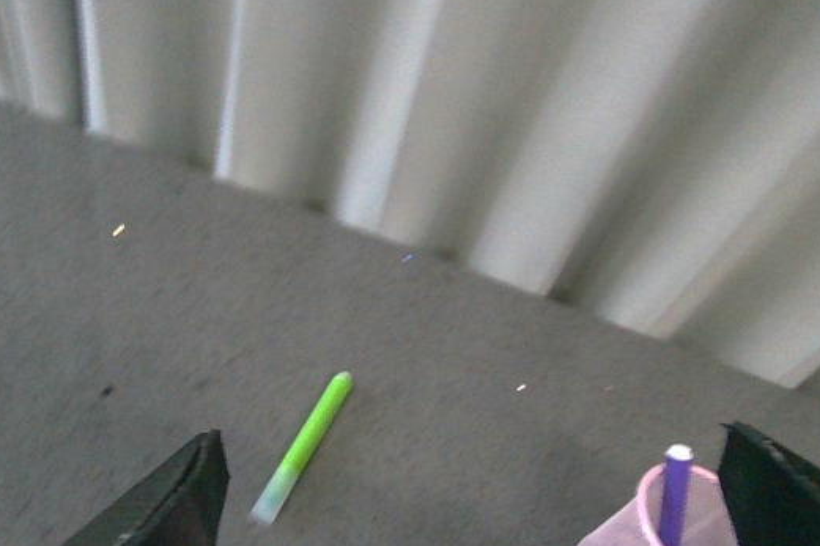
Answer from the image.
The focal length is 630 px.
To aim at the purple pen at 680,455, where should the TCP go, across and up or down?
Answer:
right 15.6 cm, down 19.1 cm
